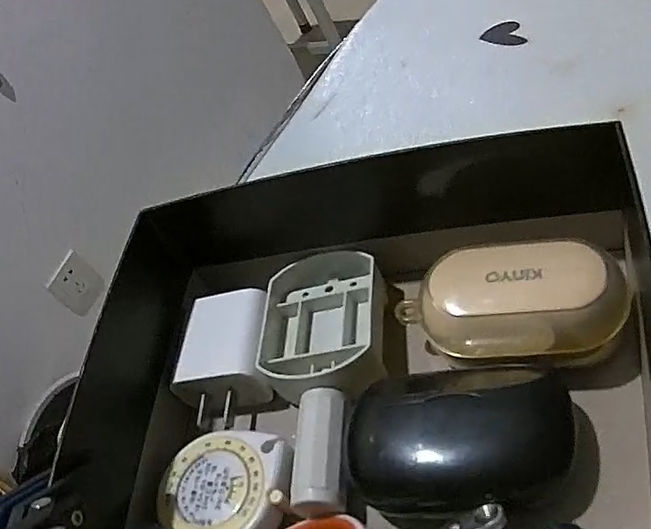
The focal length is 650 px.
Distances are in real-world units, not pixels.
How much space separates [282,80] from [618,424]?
1.347 m

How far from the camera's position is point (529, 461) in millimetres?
181

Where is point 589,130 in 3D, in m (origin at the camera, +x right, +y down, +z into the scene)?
(0.086, -0.047, 0.202)

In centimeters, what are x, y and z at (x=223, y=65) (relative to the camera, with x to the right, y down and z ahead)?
(-21.2, -41.7, 130.1)

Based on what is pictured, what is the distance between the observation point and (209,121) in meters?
1.301

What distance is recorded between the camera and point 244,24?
4.350ft

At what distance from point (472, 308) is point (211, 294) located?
0.128 m

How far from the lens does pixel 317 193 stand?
251 mm

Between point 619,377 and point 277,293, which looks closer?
point 619,377

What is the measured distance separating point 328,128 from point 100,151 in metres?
0.852

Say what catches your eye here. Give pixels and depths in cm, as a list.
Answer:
- tan earbud case [526,299]: 20.4 cm
- grey tray [325,325]: 26.2 cm
- black oval case [460,443]: 19.0 cm
- small white cylinder [321,452]: 21.8 cm
- round tape measure [220,491]: 22.7 cm
- white charger [220,347]: 25.8 cm

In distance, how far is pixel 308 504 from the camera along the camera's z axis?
21.0 cm

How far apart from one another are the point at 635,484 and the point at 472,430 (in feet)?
0.195

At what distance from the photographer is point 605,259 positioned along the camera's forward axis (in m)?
0.201

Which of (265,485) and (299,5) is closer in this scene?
(265,485)

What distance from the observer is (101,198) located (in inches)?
44.42

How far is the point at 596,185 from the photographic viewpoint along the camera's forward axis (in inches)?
8.67
